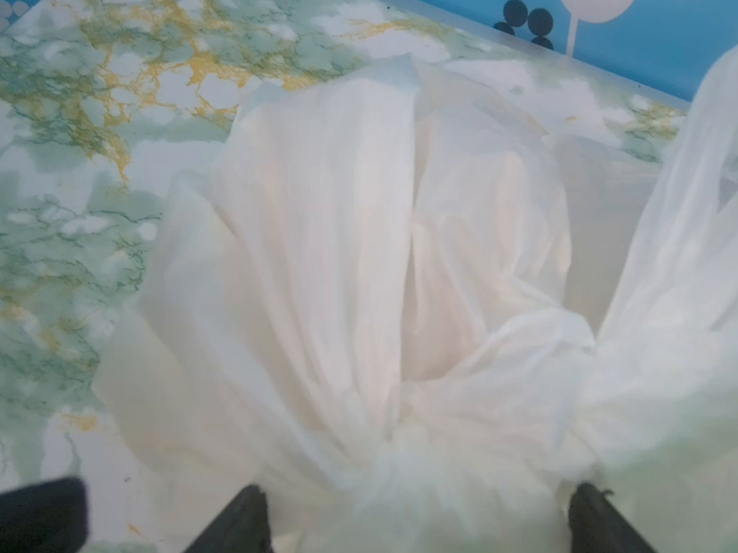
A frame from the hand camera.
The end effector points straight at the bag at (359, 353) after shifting 1.1 centimeters left and 3.1 centimeters up.
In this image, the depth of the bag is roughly 9.0 centimeters.
